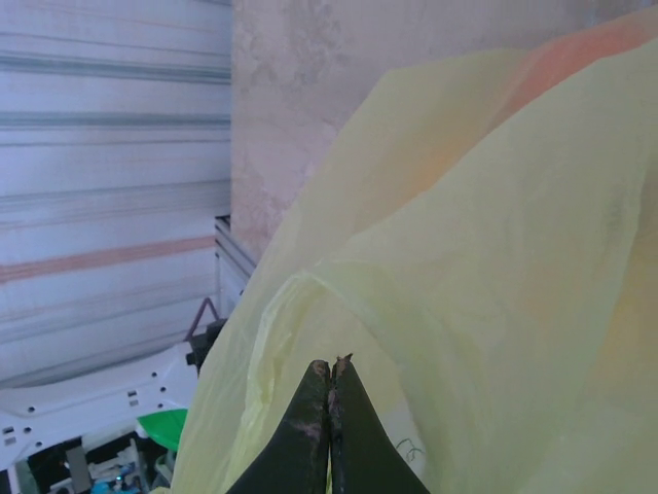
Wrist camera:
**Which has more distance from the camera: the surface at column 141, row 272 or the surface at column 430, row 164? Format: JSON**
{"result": "surface at column 141, row 272"}

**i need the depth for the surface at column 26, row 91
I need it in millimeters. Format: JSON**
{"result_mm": 539}

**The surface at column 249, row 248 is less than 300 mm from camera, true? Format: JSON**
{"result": false}

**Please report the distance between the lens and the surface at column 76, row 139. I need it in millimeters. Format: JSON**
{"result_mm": 594}

